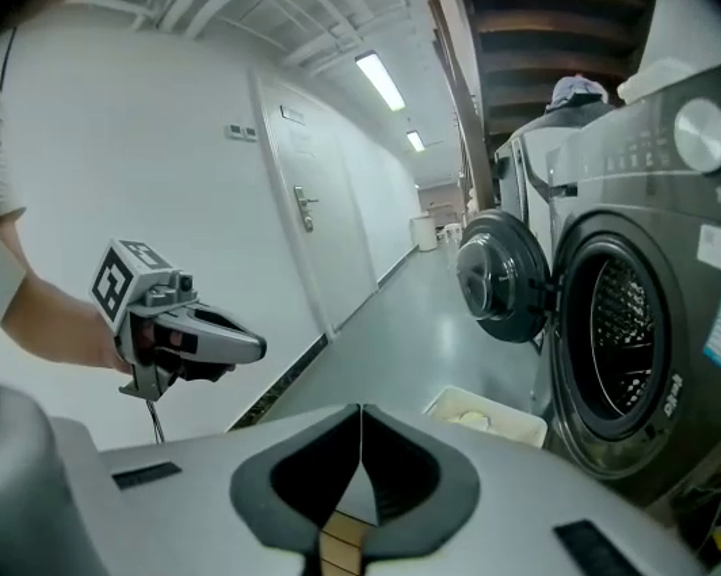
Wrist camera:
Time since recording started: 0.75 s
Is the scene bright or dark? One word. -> Bright
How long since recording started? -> It has been 0.75 s since recording started.
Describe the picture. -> A wide-angle view down a white-walled hallway shows an open front-loading washing machine on the right, a closed door on the left, and a person's hand holding a second gripper with square markers.
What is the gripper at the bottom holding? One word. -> Nothing
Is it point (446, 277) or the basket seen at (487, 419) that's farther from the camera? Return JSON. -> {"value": "point (446, 277)"}
